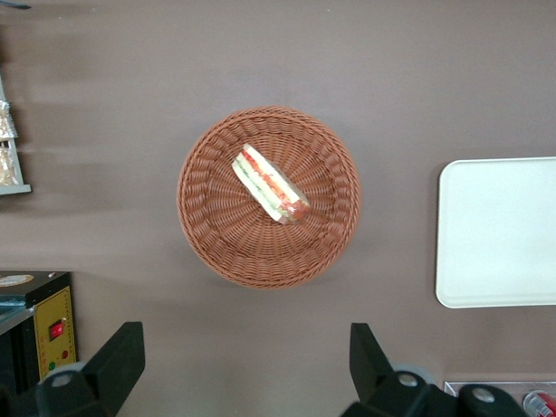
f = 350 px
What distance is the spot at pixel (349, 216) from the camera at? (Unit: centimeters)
57 cm
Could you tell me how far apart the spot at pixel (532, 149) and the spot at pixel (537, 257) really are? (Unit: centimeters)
19 cm
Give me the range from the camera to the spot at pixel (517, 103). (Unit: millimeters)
599 mm
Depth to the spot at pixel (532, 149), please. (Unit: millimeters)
608 mm
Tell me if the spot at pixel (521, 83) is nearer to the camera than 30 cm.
no
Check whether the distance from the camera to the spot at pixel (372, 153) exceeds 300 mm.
yes
